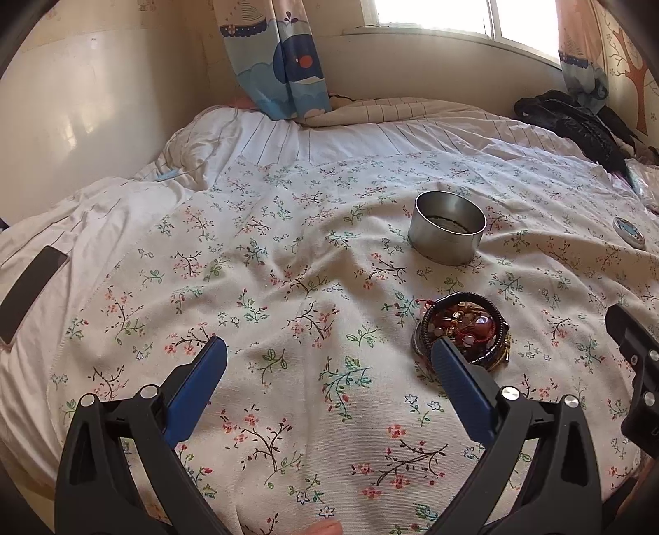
Pick the farther one: the spot at x=148, y=189 or the flowered bedspread at x=288, y=288.
Answer: It would be the spot at x=148, y=189.
Which one is closer to the lens, the spot at x=440, y=427 or the spot at x=405, y=404, in this image?
Answer: The spot at x=440, y=427 is in front.
Compute the norm of the vector from the flowered bedspread at x=288, y=288 to the spot at x=372, y=256.
Answer: The distance is about 104 millimetres.
Please report the distance between the lens and the spot at x=407, y=195.
Answer: Maybe 366 millimetres.
Compute the depth of the spot at x=371, y=161 in camera coordinates.
Answer: Roughly 547 millimetres from the viewpoint.
From where this photo was taken, how far away is the spot at x=163, y=378?
Answer: About 163 millimetres.
